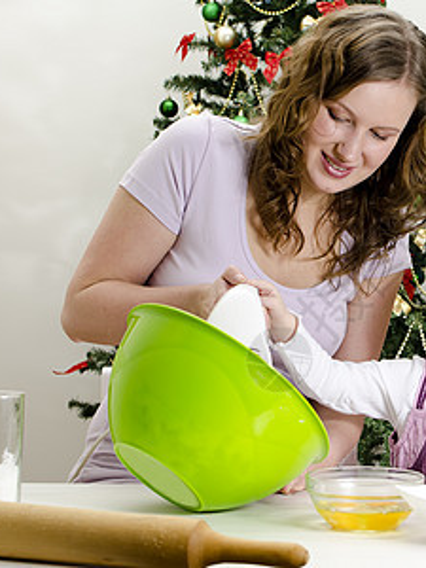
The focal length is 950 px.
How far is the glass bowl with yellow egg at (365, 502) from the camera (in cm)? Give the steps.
Edges: (307, 483), (423, 483)
Physical size ≈ 12.7 cm
Apparent size = 423 - 307 = 116 px
Distance = focal length · physical size / apparent size = 950 · 12.7 / 116 = 104.0 cm
